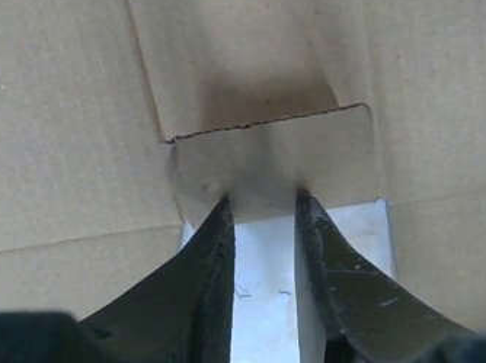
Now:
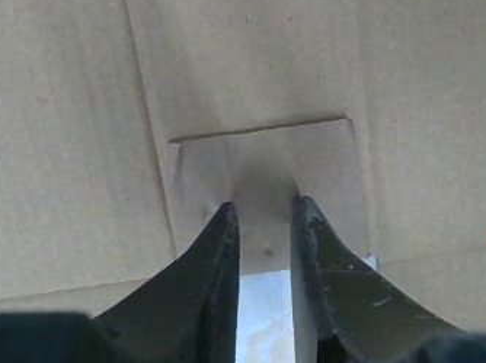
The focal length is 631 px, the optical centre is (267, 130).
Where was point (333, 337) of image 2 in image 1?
on the gripper
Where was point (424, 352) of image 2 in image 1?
on the gripper
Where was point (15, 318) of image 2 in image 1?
on the gripper
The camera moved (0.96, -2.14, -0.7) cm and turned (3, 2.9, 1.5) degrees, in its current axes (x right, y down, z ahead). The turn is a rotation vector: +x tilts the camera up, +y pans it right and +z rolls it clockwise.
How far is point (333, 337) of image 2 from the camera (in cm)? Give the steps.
In image 1: it moves with the camera, so can't triangulate
Depth by eye ≈ 7.4 cm
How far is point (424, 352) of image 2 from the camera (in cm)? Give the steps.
In image 1: it moves with the camera, so can't triangulate
Depth by eye ≈ 3.7 cm
